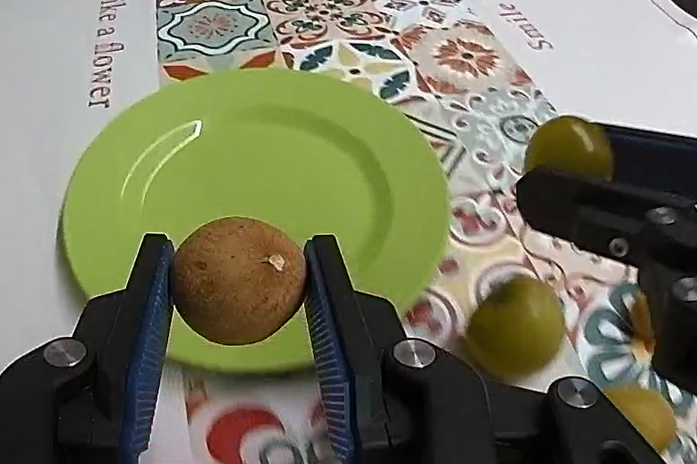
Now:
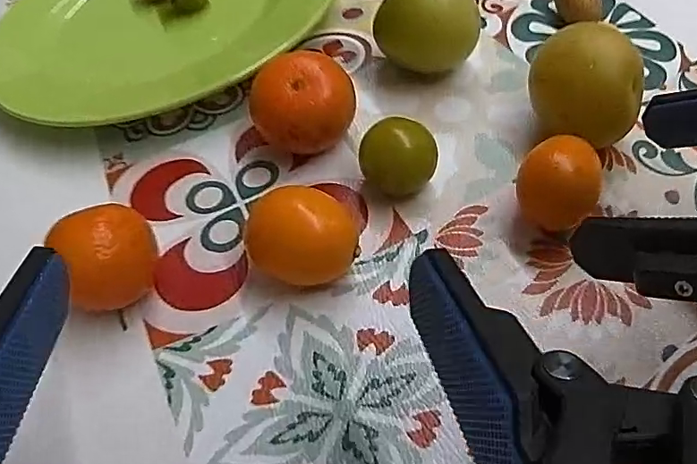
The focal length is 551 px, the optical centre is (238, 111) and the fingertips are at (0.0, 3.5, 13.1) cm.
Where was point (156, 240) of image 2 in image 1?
out of view
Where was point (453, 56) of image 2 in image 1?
[532, 370]
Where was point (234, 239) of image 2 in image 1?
out of view
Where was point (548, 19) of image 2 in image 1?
[619, 320]
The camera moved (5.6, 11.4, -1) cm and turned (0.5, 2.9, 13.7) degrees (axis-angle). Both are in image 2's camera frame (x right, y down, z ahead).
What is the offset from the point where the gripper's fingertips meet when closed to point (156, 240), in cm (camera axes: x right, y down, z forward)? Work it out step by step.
In image 1: out of view, so can't triangulate
Depth by eye ≈ 19.0 cm
Right of the camera = (x - centre x) * depth / focal length = (156 - 238) * 19.0 / 551 = -2.8 cm
Down from the camera = (y - centre y) * depth / focal length = (240 - 111) * 19.0 / 551 = 4.4 cm
Offset = (right, down, depth) - fingertips = (-2.8, 4.4, 19.0) - (0.0, 3.5, 13.1) = (-2.8, 0.9, 5.9) cm
Between the fingers? no
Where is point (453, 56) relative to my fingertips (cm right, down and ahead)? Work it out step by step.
In image 1: (532, 370)
Lens distortion: too large to triangulate
Depth by eye ≈ 22.4 cm
Right of the camera ≈ 9.3 cm
Down from the camera ≈ -2.4 cm
Offset = (right, down, depth) - fingertips = (9.3, -2.4, 22.4) - (0.0, 3.5, 13.1) = (9.3, -5.9, 9.3) cm
Between the fingers? no
